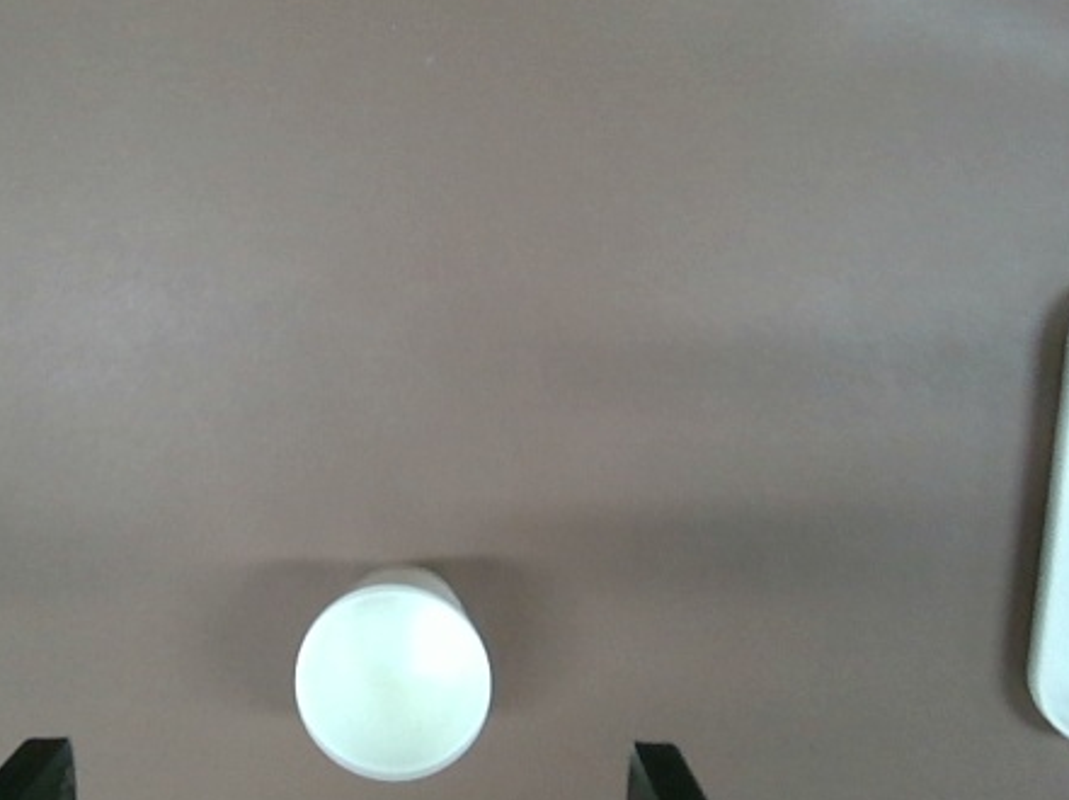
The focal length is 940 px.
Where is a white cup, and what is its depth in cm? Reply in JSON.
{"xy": [393, 680], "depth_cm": 37.1}
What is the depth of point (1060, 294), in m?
0.431
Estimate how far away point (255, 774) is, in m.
0.461
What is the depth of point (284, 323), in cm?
43.9
